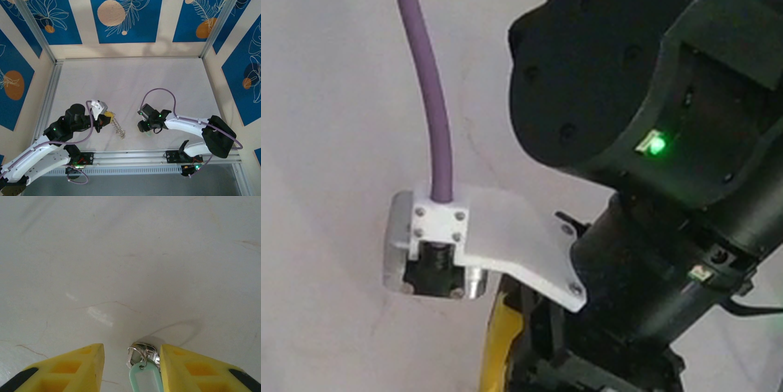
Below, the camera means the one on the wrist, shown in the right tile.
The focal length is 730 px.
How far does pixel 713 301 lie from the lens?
0.275 metres

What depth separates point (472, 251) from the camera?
0.269 meters

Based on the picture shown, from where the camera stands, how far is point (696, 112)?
0.204 metres

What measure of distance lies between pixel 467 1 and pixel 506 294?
42.4 centimetres

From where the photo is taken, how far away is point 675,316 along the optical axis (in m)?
0.276

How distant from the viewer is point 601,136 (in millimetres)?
200

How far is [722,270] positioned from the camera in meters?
0.263

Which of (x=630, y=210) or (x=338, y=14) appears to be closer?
(x=630, y=210)

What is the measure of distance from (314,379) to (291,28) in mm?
327

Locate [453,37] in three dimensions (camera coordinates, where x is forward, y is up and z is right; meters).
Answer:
(0.642, 0.133, -0.060)

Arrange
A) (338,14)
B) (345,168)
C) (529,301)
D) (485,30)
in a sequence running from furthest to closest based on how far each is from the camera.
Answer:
(485,30) > (338,14) > (345,168) > (529,301)

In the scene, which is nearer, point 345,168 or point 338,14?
point 345,168

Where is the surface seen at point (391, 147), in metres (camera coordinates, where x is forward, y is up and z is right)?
(0.518, 0.033, -0.092)

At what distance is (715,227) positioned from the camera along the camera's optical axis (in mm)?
256

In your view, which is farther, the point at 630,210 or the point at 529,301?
the point at 529,301

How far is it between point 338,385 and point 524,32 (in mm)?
221

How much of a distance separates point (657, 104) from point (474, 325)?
25.5cm

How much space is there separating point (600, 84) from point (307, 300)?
10.20 inches

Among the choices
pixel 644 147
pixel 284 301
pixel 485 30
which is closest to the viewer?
pixel 644 147

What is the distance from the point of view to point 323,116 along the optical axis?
0.523m

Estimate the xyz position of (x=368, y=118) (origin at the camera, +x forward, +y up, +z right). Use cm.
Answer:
(53.5, 5.6, -11.2)

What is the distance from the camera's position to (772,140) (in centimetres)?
22.5

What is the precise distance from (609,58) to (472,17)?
491 millimetres
